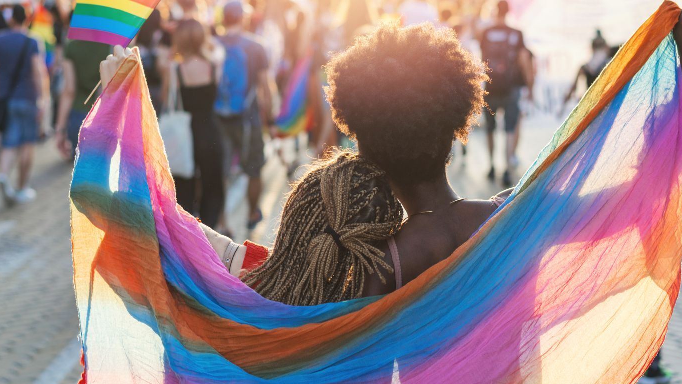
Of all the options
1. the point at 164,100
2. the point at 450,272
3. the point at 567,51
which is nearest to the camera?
the point at 450,272

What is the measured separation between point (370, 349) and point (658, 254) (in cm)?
78

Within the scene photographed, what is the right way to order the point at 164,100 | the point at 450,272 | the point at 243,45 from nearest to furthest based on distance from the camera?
the point at 450,272 < the point at 164,100 < the point at 243,45

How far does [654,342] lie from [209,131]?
5.85 meters

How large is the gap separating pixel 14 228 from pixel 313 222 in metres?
8.05

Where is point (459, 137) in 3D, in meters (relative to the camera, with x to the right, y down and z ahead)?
(0.30, -0.14, 2.83)

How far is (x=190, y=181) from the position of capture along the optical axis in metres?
8.02

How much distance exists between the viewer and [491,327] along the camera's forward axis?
8.99ft

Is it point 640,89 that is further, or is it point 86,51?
point 86,51

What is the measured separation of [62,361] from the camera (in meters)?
6.30

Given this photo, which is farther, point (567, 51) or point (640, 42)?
point (567, 51)

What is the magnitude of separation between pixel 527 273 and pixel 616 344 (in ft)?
0.97

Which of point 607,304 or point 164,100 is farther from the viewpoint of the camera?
point 164,100

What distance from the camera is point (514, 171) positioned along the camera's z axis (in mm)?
13254

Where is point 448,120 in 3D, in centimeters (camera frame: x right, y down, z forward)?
(26, -17, 274)

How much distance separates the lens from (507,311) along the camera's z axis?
2.75 metres

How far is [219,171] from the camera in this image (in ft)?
28.0

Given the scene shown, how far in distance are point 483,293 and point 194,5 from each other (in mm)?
7645

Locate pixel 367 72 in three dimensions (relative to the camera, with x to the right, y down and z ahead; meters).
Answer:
(0.06, -0.29, 2.73)

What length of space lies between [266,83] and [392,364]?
7486mm

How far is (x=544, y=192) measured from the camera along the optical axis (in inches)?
111

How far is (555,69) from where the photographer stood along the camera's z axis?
12.3 meters

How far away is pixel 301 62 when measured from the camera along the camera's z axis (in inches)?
523
